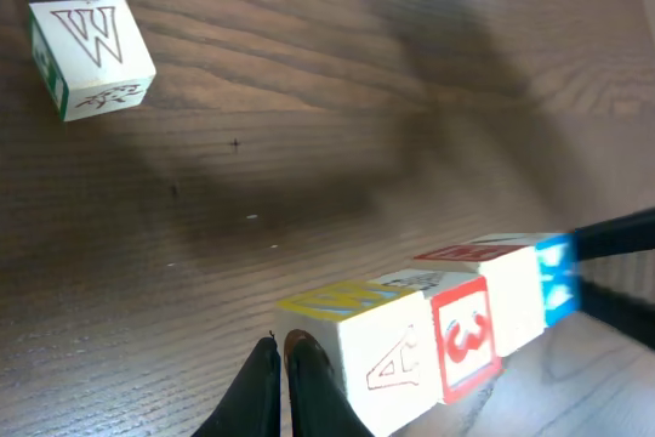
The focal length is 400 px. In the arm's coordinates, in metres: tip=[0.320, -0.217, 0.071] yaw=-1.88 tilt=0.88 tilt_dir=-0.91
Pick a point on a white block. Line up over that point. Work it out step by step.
White block: pixel (91, 54)
Spot straight below the gripper: (173, 339)
Offset right in the image ≈ -0.046 m
Offset up in the image ≈ 0.092 m
Image right, in the arm's axes = (cos(yaw), sin(yaw)) = (cos(-1.88), sin(-1.88)) = (-0.304, -0.953)
Image up, in the arm's axes = (-sin(yaw), cos(yaw)) = (0.953, -0.304)
Move = offset right × image right + offset up × image up = -0.046 × (-0.304, -0.953) + 0.092 × (0.953, -0.304) = (0.102, 0.016) m
Goal = tip + move = (0.320, -0.217) + (0.102, 0.016) = (0.422, -0.201) m
Distance to move = √(0.102² + 0.016²) = 0.103 m
Lined up already (within 0.02 m)? 0.103 ≥ 0.02, so no
